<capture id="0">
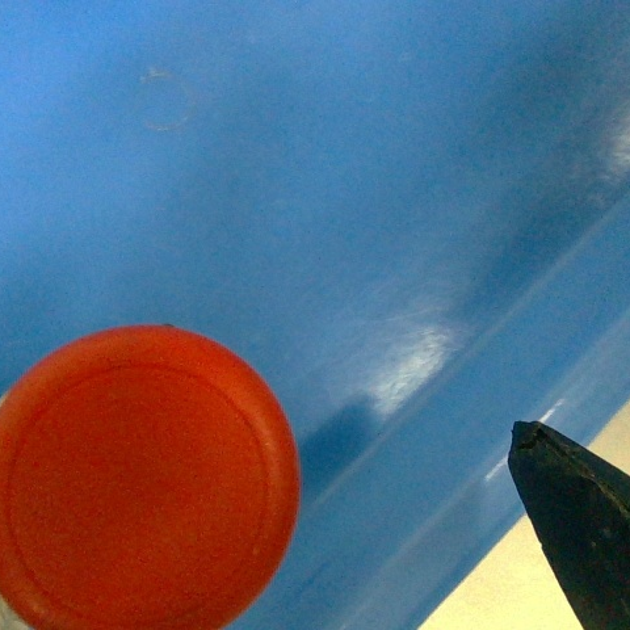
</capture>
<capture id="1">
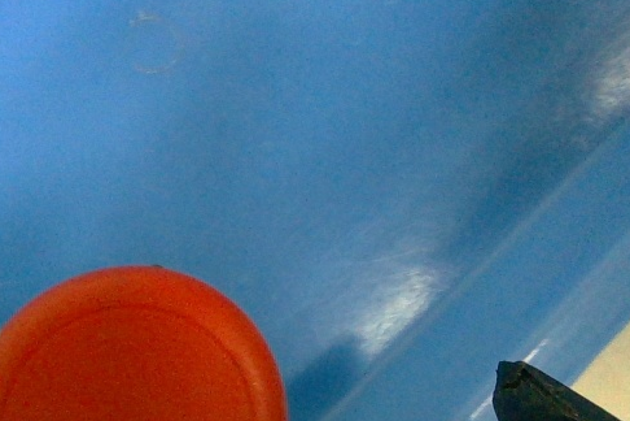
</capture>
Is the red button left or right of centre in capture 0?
left

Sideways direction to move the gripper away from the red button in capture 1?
right

